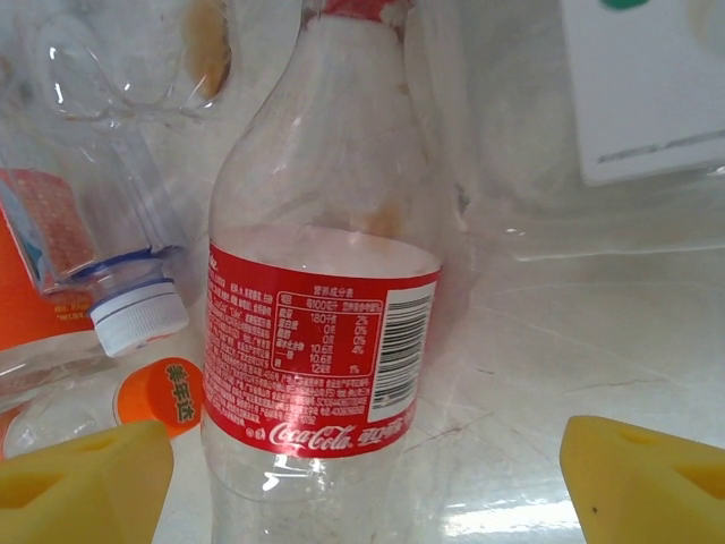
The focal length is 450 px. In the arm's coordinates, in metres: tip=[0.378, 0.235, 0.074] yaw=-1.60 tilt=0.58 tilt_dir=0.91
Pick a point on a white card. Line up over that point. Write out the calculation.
White card: pixel (647, 85)
Where the gripper would land: (397, 409)
Offset right in the image ≈ 0.046 m
Offset up in the image ≈ 0.066 m
Image right, in the arm's axes = (cos(yaw), sin(yaw)) = (cos(-1.60), sin(-1.60)) = (-0.029, -1.000)
Image up, in the arm's axes = (-sin(yaw), cos(yaw)) = (1.000, -0.029)
Move = offset right · image right + offset up · image up = 0.046 · (-0.029, -1.000) + 0.066 · (1.000, -0.029) = (0.065, -0.048) m
Target = tip + move = (0.378, 0.235) + (0.065, -0.048) = (0.443, 0.187) m
Distance to move = √(0.065² + (-0.048)²) = 0.081 m
Already lined up (within 0.02 m)? 0.081 ≥ 0.02, so no
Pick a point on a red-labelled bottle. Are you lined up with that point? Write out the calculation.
Red-labelled bottle: pixel (323, 339)
Where the gripper would land: (397, 409)
Offset right in the image ≈ -0.012 m
Offset up in the image ≈ 0.020 m
Image right, in the arm's axes = (cos(yaw), sin(yaw)) = (cos(-1.60), sin(-1.60)) = (-0.029, -1.000)
Image up, in the arm's axes = (-sin(yaw), cos(yaw)) = (1.000, -0.029)
Move = offset right · image right + offset up · image up = -0.012 · (-0.029, -1.000) + 0.020 · (1.000, -0.029) = (0.020, 0.011) m
Target = tip + move = (0.378, 0.235) + (0.020, 0.011) = (0.398, 0.246) m
Distance to move = √(0.020² + 0.011²) = 0.023 m
Lined up (within 0.02 m)? 0.023 ≥ 0.02, so no
